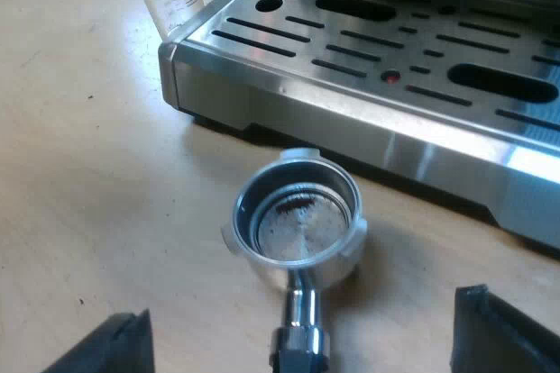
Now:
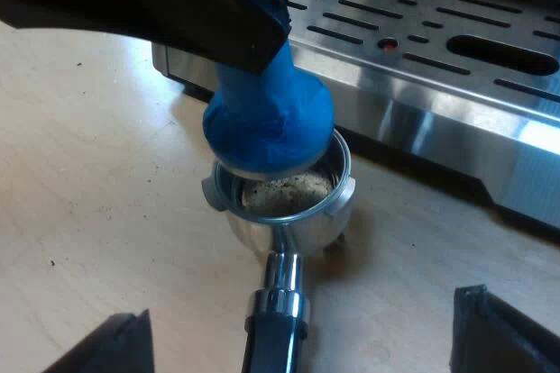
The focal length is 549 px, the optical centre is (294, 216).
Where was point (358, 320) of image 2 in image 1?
[375, 346]
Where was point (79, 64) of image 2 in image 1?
[90, 97]
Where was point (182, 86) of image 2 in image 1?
[192, 117]
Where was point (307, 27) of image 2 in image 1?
[312, 61]
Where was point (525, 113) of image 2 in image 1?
[525, 143]
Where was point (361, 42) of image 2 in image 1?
[364, 75]
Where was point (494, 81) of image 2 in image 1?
[495, 111]
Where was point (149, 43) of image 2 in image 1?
[158, 74]
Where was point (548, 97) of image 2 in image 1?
[547, 125]
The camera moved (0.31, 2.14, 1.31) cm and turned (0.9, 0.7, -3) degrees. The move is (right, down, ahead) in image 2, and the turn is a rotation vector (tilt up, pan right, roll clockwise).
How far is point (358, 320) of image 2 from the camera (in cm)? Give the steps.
In image 1: (375, 346)
Lens distortion: small
With the camera's turn undone = (375, 346) rotated by (-0.9, -0.7, 3) degrees = (361, 359)
Parallax in y = 359 - 320 = 39 px
Pixels from centre = 359 - 216 = 143 px
Depth = (focal length × move down - pixels from centre × move ahead) / parallax = (549 × 2.14 - 143 × 1.31) / 39 = (1174.86 - 187.33) / 39 = 987.53 / 39 = 25.3 cm
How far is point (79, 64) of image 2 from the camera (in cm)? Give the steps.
In image 1: (90, 97)
Lens distortion: small
With the camera's turn undone = (90, 97) rotated by (-0.9, -0.7, 3) degrees = (89, 95)
Parallax in y = 95 - 64 = 31 px
Pixels from centre = 95 - 216 = -121 px
Depth = (focal length × move down - pixels from centre × move ahead) / parallax = (549 × 2.14 - (-121) × 1.31) / 31 = (1174.86 - (-158.51)) / 31 = 1333.37 / 31 = 43.0 cm
